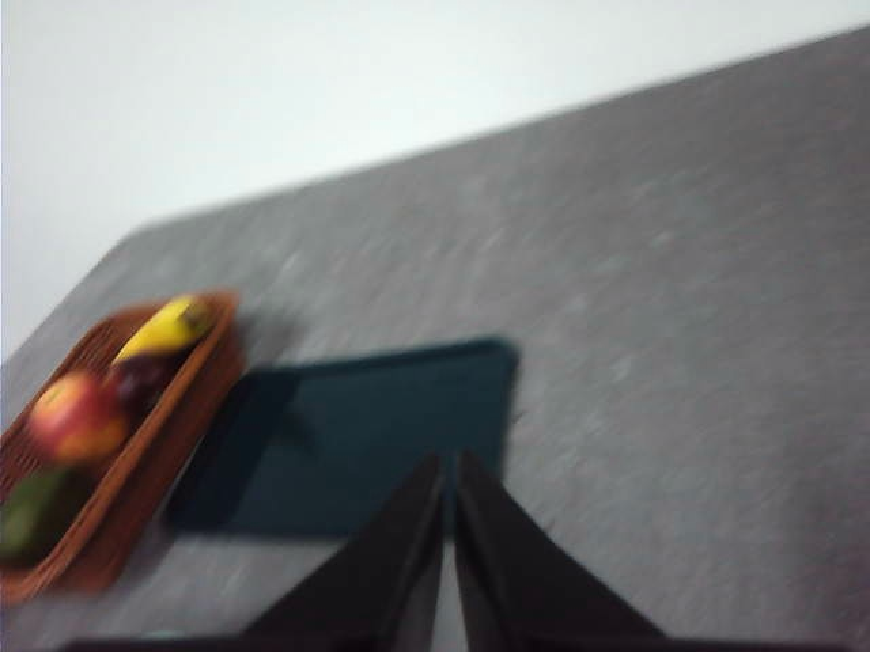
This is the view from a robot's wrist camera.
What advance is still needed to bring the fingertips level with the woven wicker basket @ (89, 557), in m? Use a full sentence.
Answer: The approach-axis offset between the TCP and the woven wicker basket @ (89, 557) is 0.229 meters.
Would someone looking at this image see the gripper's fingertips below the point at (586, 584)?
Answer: No.
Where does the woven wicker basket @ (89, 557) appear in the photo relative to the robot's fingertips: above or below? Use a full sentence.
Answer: The woven wicker basket @ (89, 557) appears below the robot's fingertips in the photo.
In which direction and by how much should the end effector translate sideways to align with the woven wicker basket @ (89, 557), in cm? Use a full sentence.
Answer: The side offset from the fingertips to the woven wicker basket @ (89, 557) works out to 24.3 centimeters to the left.
